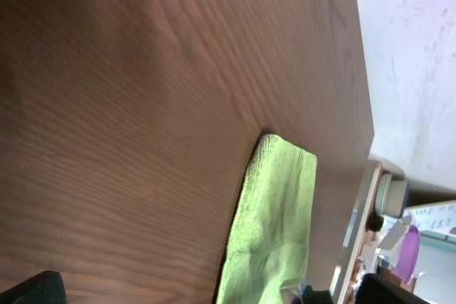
1. Question for the scene: gripper goes 10 centimetres ahead in its facing direction — is the lime yellow-green soft microfibre cloth at column 266, row 262 still beyond it? True or false?
True.
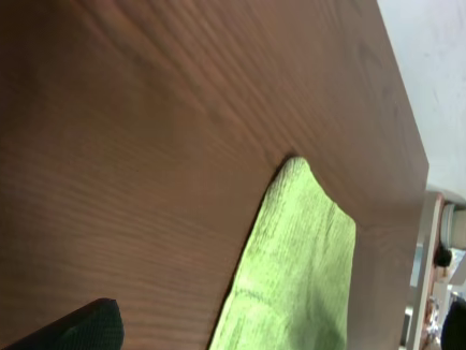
2. Question for the scene: gripper goes 10 centimetres ahead in its facing direction — is the cloth at column 277, row 347 still beyond it? True or false?
True.
